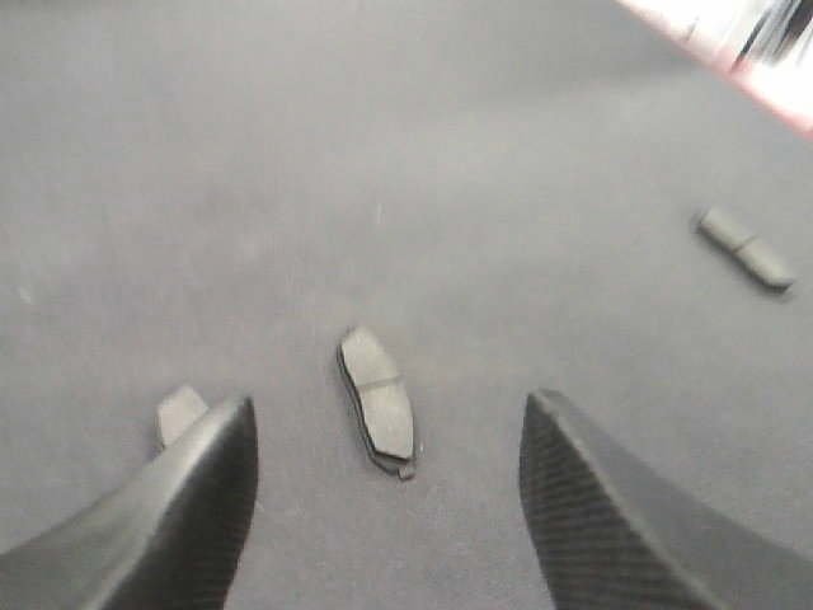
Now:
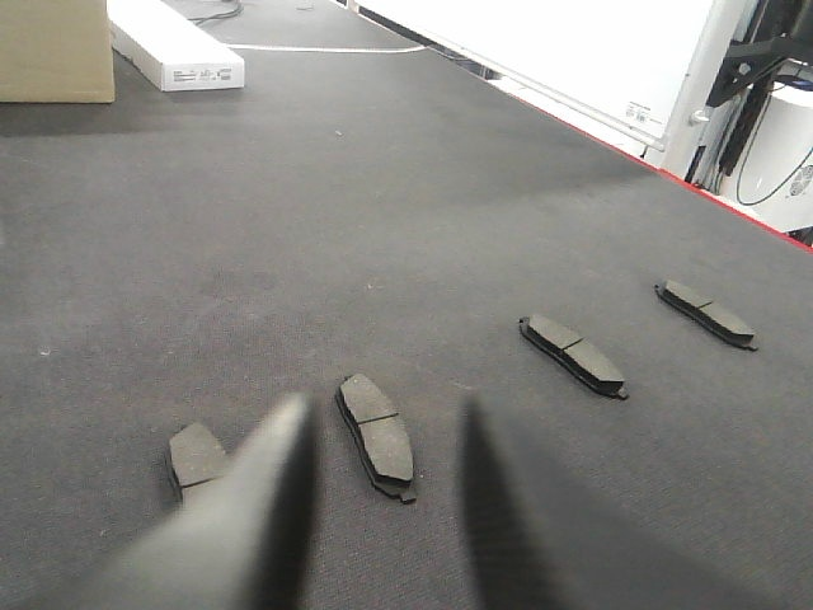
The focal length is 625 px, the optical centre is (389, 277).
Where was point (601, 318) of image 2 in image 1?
[628, 257]
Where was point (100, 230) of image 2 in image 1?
[84, 136]
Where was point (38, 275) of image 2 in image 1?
[17, 194]
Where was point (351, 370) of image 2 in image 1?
[353, 320]
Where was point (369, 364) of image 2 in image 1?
[373, 312]
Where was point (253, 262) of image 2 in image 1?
[252, 180]
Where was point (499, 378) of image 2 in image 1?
[512, 331]
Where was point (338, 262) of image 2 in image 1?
[346, 182]
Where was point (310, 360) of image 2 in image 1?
[311, 307]
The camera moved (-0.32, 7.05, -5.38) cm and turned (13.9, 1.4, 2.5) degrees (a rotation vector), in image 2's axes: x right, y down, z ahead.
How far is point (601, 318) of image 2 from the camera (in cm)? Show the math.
In image 1: (628, 257)
Lens distortion: small
Corrected for the turn = (628, 257) rotated by (-13.9, -1.4, -2.5) degrees = (617, 400)
Parallax in y = 400 − 318 = 82 px
Pixels from centre = 400 − 277 = 123 px
Depth = (focal length × move down − pixels from centre × move ahead) ÷ parallax = (625 × 7.05 − 123 × (-5.38)) ÷ 82 = (4406.25 − (-661.74)) ÷ 82 = 5067.99 ÷ 82 = 61.8 cm
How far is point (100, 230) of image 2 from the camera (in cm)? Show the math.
In image 1: (84, 136)
Lens distortion: small
Corrected for the turn = (84, 136) rotated by (-13.9, -1.4, -2.5) degrees = (69, 303)
Parallax in y = 303 − 230 = 73 px
Pixels from centre = 303 − 277 = 26 px
Depth = (focal length × move down − pixels from centre × move ahead) ÷ parallax = (625 × 7.05 − 26 × (-5.38)) ÷ 73 = (4406.25 − (-139.88)) ÷ 73 = 4546.13 ÷ 73 = 62.3 cm
